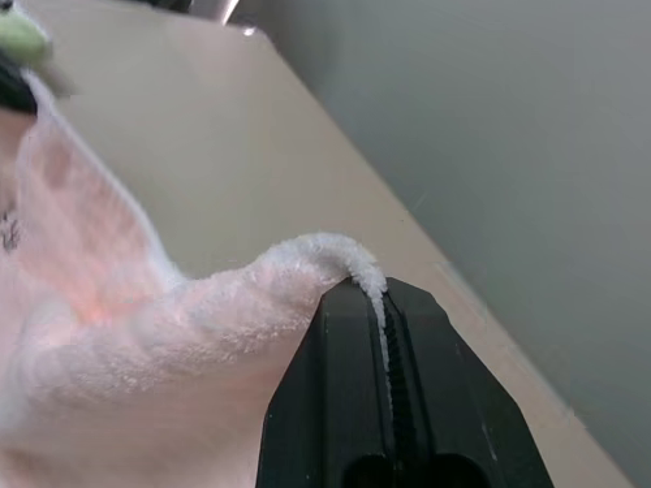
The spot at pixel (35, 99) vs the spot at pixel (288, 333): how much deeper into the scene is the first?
0.205 m.
